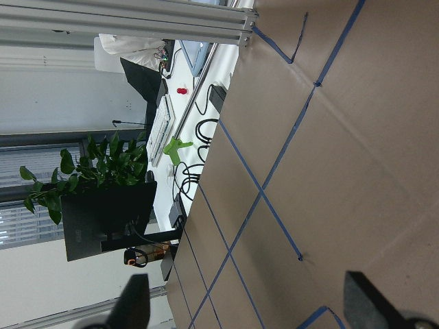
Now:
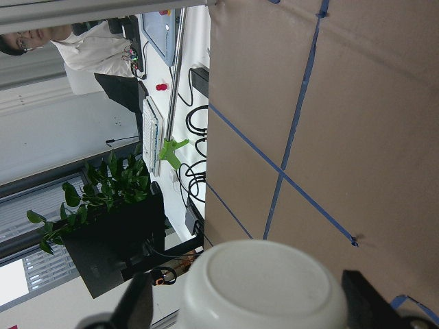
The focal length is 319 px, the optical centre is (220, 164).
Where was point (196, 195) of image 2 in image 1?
[186, 193]
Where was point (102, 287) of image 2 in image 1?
[80, 252]
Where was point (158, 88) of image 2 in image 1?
[178, 90]
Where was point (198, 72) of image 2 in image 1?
[217, 90]
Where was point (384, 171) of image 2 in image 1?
[332, 208]
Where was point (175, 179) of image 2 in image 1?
[171, 174]
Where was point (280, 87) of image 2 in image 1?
[276, 125]
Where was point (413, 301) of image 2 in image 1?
[330, 312]
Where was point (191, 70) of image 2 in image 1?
[211, 85]
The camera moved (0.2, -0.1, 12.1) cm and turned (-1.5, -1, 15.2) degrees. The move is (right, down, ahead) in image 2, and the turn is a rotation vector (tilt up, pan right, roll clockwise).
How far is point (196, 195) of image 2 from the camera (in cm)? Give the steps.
Match in image 1: (186, 193)
Lens distortion: small
With the camera's turn undone = (186, 193) rotated by (1.5, 1, -15.2) degrees = (199, 192)
Parallax in x = 199 - 196 = 3 px, too small to triangulate
Estimated depth ~ 107.9 cm
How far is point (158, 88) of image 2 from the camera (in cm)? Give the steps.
Match in image 1: (178, 90)
Lens distortion: small
With the camera's turn undone = (178, 90) rotated by (1.5, 1, -15.2) degrees = (164, 94)
Parallax in x = 164 - 158 = 6 px, too small to triangulate
Estimated depth ~ 104.7 cm
